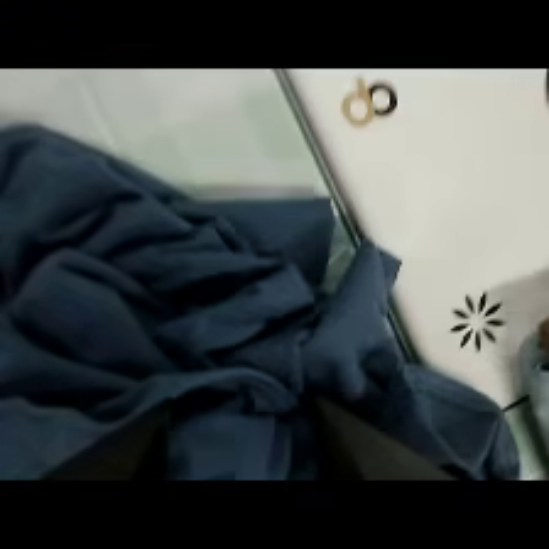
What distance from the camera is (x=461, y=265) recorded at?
13.78 inches

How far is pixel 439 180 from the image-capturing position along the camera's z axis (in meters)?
0.339

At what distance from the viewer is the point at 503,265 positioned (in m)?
0.356

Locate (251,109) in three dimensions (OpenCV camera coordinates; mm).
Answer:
(7, -108, 309)

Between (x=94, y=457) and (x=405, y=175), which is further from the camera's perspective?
(x=405, y=175)

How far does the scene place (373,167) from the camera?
32.9 centimetres

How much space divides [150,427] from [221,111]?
0.200 meters

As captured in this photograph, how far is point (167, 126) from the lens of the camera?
0.301 metres

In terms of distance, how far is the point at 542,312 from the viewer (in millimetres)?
366

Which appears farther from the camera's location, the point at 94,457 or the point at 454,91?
the point at 454,91

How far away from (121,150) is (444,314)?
218 mm

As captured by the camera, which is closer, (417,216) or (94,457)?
(94,457)

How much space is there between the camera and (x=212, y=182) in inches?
12.17

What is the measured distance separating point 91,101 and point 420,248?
8.12 inches

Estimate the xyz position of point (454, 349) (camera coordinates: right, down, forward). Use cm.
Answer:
(13.7, 2.8, 35.7)

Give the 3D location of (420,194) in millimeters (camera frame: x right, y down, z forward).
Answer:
(109, -66, 338)

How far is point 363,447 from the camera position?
0.151 m

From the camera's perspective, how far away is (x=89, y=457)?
14.3 centimetres

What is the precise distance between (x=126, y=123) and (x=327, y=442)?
0.203 meters

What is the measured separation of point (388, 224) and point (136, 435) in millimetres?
229

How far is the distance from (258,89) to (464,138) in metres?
0.130
